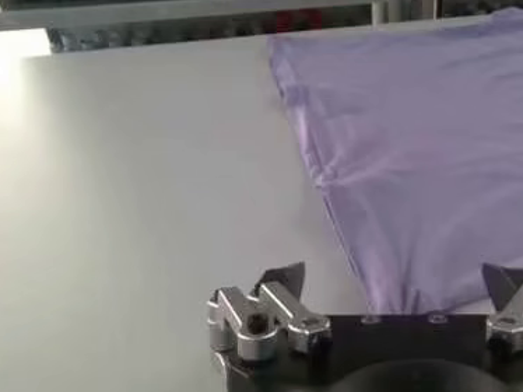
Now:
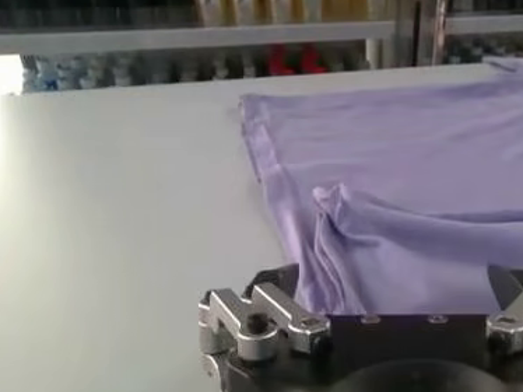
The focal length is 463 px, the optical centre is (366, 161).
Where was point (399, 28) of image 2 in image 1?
out of view
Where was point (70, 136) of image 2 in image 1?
[98, 86]
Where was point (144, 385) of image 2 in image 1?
[166, 253]
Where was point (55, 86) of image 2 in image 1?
hidden
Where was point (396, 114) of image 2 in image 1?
[382, 61]
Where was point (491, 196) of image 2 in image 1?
[457, 123]
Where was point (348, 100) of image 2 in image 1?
[340, 51]
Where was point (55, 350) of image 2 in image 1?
[98, 232]
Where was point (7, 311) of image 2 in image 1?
[60, 208]
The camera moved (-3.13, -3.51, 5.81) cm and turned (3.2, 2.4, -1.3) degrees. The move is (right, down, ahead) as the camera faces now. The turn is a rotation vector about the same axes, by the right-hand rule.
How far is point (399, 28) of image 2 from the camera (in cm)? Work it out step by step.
Same point in image 1: out of view, so can't triangulate
Depth by eye ≈ 105.2 cm
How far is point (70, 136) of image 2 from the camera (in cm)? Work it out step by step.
Same point in image 1: (98, 86)
Lens distortion: small
Corrected for the turn = (98, 86) rotated by (-3.2, -2.4, 1.3) degrees = (75, 104)
Shift in y = 104 − 136 = -32 px
Pixels from centre = 104 − 161 = -57 px
Depth = (focal length × move down − pixels from centre × move ahead) ÷ shift = (463 × (-3.51) − (-57) × 5.81) ÷ (-32) = (-1625.13 − (-331.17)) ÷ (-32) = -1293.96 ÷ (-32) = 40.4 cm
